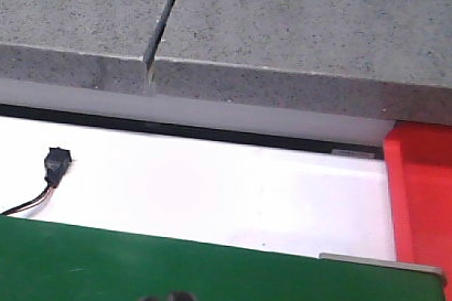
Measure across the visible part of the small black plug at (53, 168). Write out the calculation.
Real span ≈ 3.7 cm
Endpoints: (47, 182), (63, 148)
Span in pixels = √((63 − 47)² + (182 − 148)²) = 38 px
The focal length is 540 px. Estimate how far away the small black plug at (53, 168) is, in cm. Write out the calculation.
Depth = focal length × real span / span in pixels = 540 × 3.7 / 38 = 52.6 cm
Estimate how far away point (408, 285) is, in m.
0.342
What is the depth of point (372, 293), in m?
0.339
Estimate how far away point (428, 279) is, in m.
0.344
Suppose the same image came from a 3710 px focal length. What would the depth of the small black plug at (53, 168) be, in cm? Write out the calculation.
Depth = focal length × real span / span in pixels = 3710 × 3.7 / 38 = 361.2 cm
